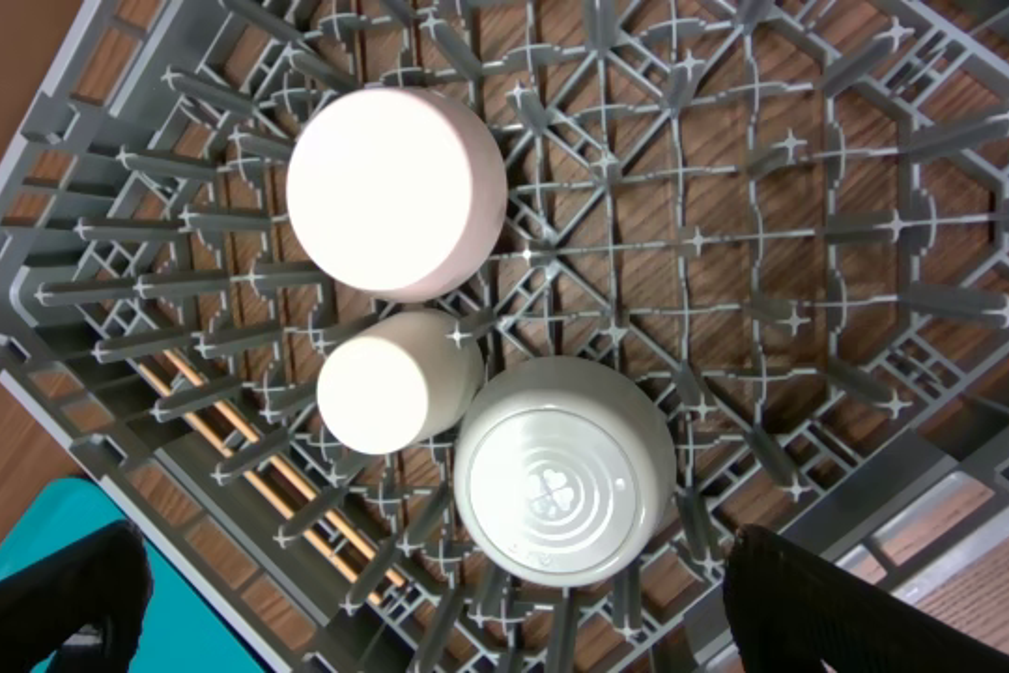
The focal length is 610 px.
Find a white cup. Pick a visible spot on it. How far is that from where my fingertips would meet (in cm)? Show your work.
Where the fingertips would meet: at (432, 556), depth: about 9.5 cm
White cup: at (389, 382), depth: about 28.8 cm
Ahead = object depth - fingertip depth = 28.8 - 9.5 = 19.3 cm
Right of the fingertips: about -2.1 cm
Down from the fingertips: about -1.2 cm
Straight-line distance = sqrt(ahead^2 + right^2 + down^2) = sqrt(19.3^2 + (-2.1)^2 + (-1.2)^2) = 19.5 cm
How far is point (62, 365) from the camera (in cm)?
40.9
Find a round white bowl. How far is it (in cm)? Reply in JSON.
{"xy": [561, 490], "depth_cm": 28.6}
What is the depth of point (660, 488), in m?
0.283
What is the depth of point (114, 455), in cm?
38.4
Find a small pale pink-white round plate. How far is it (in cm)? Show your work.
Location: (398, 187)
Edge pixels: (284, 188), (506, 200)
Span in pixels = sqrt((506 - 284)^2 + (200 - 188)^2) = 222 px
Real span: about 11.5 cm
Distance = focal length * real span / span in pixels = 610 * 11.5 / 222 = 31.6 cm
